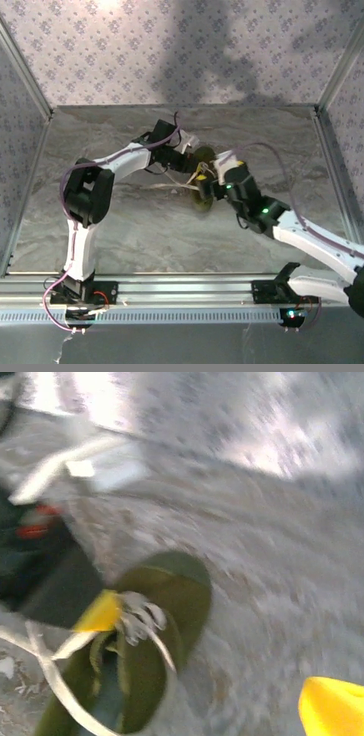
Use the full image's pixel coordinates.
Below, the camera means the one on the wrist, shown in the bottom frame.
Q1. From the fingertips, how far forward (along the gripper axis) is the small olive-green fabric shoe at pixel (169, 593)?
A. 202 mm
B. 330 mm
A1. A

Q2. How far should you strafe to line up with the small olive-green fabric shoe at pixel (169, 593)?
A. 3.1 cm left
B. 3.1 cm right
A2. B

